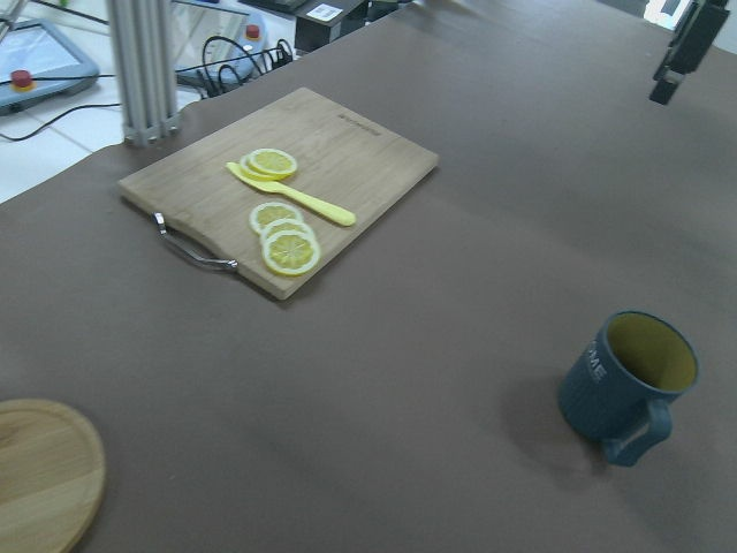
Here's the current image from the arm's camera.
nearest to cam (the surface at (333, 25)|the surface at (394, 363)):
The surface at (394, 363).
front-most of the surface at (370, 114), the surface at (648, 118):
The surface at (370, 114).
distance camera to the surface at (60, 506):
365 millimetres.
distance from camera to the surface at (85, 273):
515 millimetres.
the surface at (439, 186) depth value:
709 millimetres.
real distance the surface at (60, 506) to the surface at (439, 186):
537 millimetres.
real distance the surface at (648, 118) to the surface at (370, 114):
523 millimetres.
